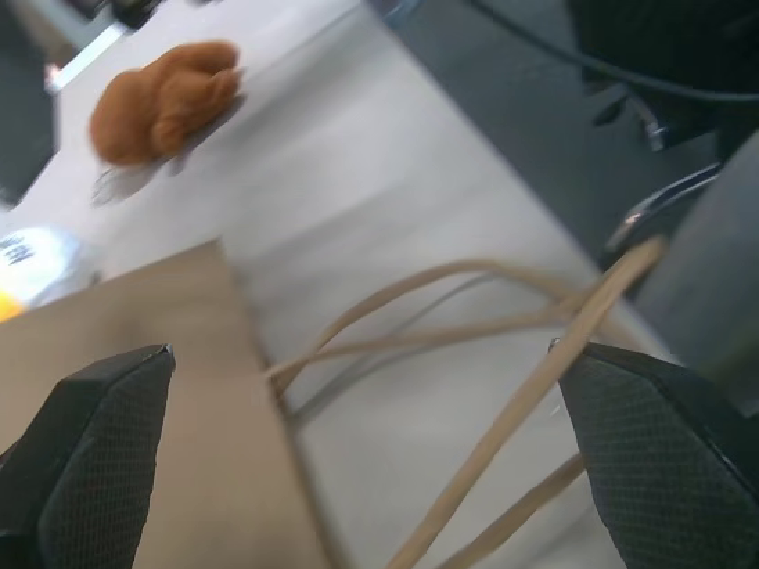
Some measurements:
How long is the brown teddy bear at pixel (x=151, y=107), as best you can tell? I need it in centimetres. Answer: Maybe 10.5 cm.
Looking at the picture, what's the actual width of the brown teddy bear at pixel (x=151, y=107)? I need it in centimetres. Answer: Just about 5.0 cm.
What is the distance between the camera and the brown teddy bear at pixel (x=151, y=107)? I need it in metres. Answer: Roughly 0.339 m from the viewpoint.
